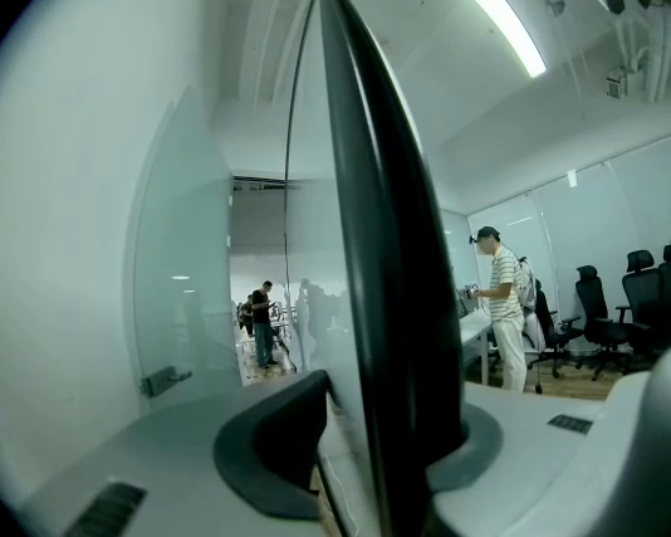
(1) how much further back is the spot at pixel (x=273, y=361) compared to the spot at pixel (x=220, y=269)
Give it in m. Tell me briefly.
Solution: About 2.43 metres further away.
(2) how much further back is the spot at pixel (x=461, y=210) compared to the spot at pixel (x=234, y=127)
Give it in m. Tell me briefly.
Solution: About 1.10 metres further away.
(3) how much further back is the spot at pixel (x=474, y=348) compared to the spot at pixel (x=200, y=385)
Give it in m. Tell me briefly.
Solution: About 1.50 metres further away.
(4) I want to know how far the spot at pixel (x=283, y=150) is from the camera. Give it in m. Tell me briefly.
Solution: Around 1.65 metres.
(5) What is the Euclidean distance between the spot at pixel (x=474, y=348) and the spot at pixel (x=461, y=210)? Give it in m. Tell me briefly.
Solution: 2.17 metres
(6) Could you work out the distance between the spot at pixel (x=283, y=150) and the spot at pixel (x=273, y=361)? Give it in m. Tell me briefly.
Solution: Just about 3.68 metres.
